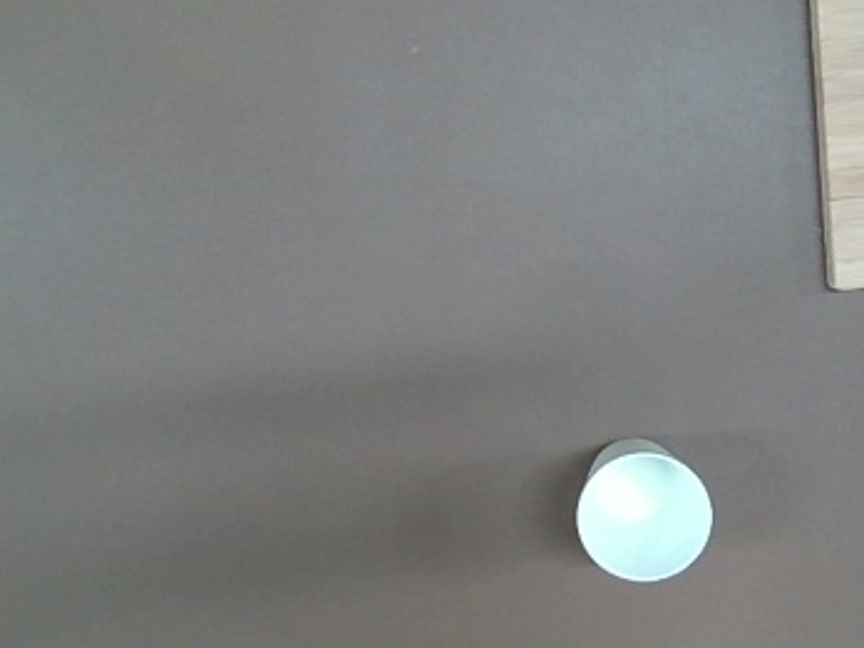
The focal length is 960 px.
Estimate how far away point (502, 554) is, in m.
0.636
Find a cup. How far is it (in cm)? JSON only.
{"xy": [644, 512], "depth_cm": 55.0}
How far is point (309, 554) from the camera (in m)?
0.635
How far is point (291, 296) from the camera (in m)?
0.603
